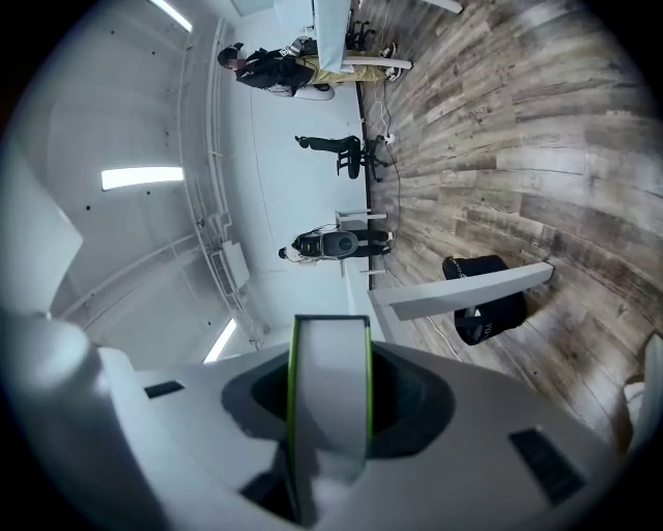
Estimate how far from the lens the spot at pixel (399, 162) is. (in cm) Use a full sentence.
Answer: Measured from the camera, the spot at pixel (399, 162) is 143.6cm away.
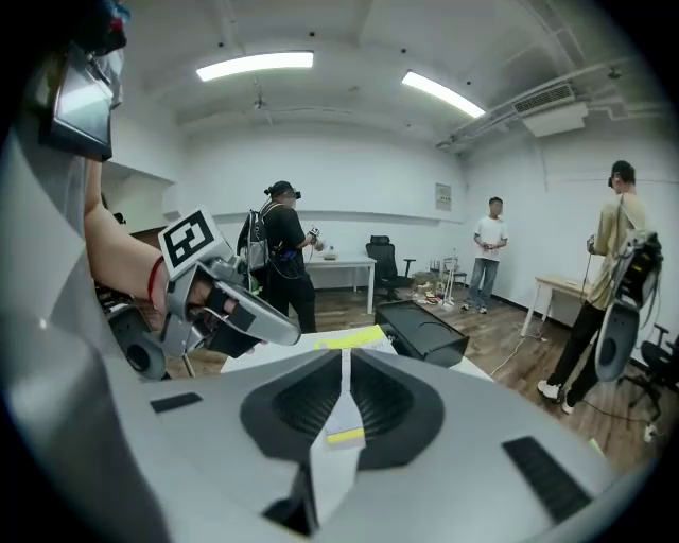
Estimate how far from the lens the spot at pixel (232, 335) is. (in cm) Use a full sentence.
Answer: Measured from the camera, the spot at pixel (232, 335) is 16.8cm away.
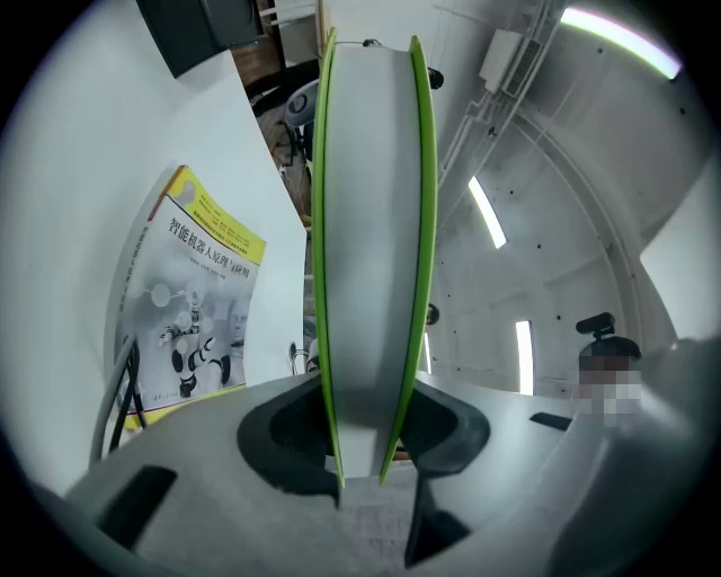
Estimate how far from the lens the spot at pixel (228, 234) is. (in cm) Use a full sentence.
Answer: Measured from the camera, the spot at pixel (228, 234) is 20.8cm away.
